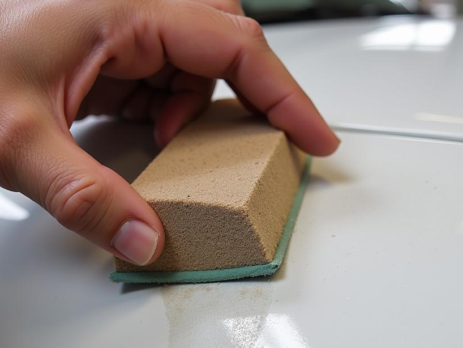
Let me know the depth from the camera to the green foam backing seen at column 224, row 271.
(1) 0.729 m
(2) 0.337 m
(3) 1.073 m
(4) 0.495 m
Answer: (2)
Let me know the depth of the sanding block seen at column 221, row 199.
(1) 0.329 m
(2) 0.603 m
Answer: (1)
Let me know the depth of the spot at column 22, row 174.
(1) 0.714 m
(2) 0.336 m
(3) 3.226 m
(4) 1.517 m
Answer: (2)
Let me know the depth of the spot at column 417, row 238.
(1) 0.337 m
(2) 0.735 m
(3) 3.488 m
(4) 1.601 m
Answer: (1)
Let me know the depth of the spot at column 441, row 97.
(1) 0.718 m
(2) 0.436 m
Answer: (2)
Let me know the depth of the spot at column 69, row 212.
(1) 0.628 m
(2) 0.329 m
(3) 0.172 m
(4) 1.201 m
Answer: (2)
